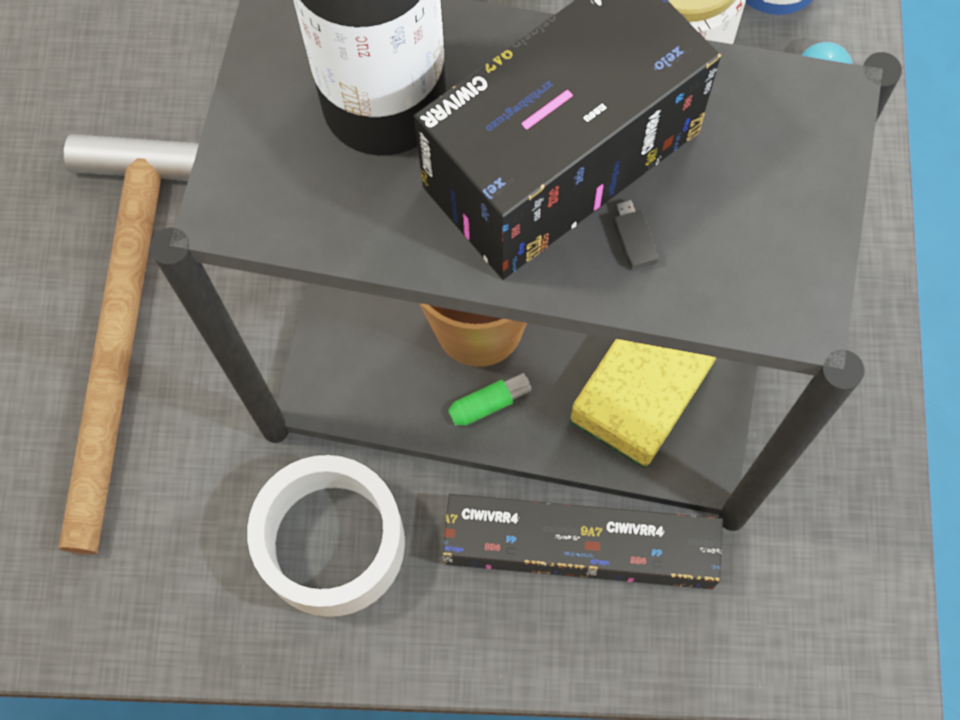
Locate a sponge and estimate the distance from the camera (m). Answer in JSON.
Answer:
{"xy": [638, 397], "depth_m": 0.928}

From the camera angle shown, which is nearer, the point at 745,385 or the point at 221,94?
the point at 221,94

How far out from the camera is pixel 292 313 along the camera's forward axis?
1.007 meters

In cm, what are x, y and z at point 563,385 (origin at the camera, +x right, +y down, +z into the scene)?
(5.6, 1.7, 97.1)

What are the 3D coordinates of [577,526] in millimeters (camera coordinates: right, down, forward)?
(62, 106, 921)

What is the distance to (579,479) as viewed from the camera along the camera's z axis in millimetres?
951

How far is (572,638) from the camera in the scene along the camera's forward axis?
0.936 metres

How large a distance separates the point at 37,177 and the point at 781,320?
2.001ft

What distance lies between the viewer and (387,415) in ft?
3.171

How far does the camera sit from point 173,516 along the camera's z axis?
96.4 centimetres

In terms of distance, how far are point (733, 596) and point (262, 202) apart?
0.442m

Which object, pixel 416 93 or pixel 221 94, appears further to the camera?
pixel 221 94

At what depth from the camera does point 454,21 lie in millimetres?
702

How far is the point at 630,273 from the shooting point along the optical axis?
0.661 metres

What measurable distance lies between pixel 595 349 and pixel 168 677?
354 millimetres

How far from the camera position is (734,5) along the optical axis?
96.6cm

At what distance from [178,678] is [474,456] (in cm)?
23.9

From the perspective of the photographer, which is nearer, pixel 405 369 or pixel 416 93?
pixel 416 93
